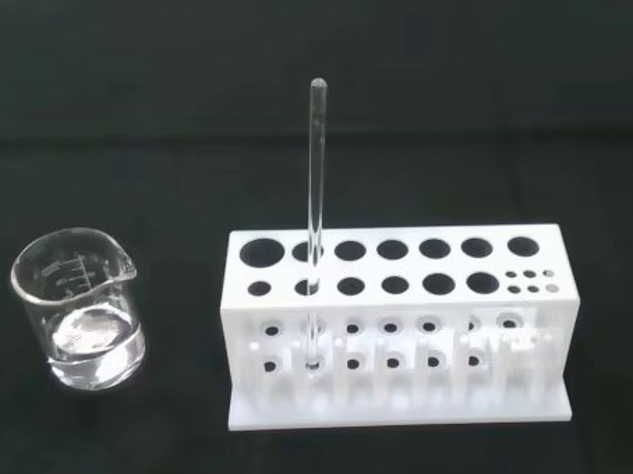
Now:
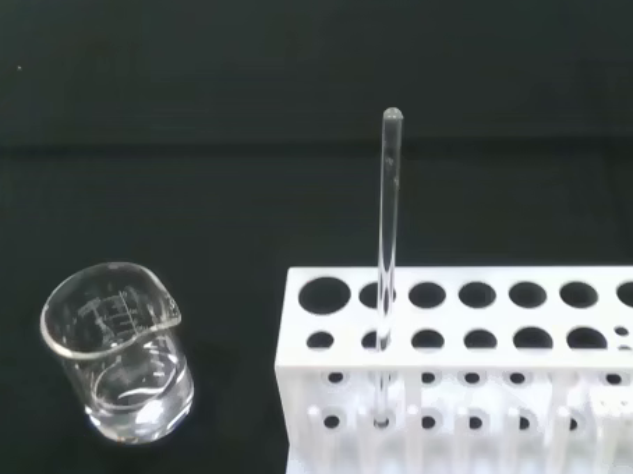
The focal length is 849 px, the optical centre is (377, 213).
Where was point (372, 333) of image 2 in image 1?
[304, 282]
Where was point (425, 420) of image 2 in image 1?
[351, 362]
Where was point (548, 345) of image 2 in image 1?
[451, 286]
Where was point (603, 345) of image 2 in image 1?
[496, 285]
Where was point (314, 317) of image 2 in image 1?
[254, 269]
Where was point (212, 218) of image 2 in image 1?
[157, 202]
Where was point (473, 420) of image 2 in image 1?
[391, 361]
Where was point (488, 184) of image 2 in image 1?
[404, 171]
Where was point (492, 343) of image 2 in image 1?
[405, 286]
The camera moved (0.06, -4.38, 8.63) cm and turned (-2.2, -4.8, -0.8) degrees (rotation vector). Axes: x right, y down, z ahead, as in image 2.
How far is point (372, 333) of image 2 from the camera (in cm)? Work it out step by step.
In image 1: (304, 282)
Lens distortion: small
Corrected for the turn = (304, 282) rotated by (2.2, 4.8, 0.8) degrees = (375, 249)
Disparity in y = 249 − 333 = -84 px
Pixels from centre = 249 − 213 = 36 px
Depth = (focal length × move down − pixels from centre × move ahead) ÷ disparity = (849 × (-4.38) − 36 × 8.63) ÷ (-84) = (-3718.62 − 310.68) ÷ (-84) = -4029.3 ÷ (-84) = 48.0 cm
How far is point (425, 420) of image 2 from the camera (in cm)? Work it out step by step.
In image 1: (351, 362)
Lens distortion: small
Corrected for the turn = (351, 362) rotated by (2.2, 4.8, 0.8) degrees = (420, 329)
Disparity in y = 329 − 420 = -91 px
Pixels from centre = 329 − 213 = 116 px
Depth = (focal length × move down − pixels from centre × move ahead) ÷ disparity = (849 × (-4.38) − 116 × 8.63) ÷ (-91) = (-3718.62 − 1001.08) ÷ (-91) = -4719.7 ÷ (-91) = 51.9 cm
